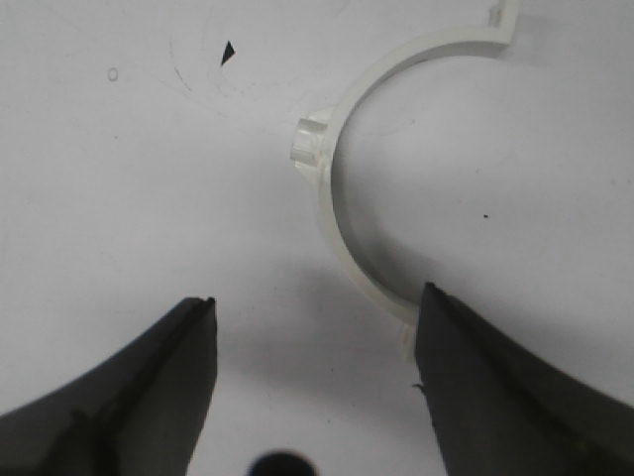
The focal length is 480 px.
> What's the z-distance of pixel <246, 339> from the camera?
21.4 cm
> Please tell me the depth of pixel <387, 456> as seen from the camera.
21.3 cm
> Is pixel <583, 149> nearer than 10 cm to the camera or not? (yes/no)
no
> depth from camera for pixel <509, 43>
20.7 cm
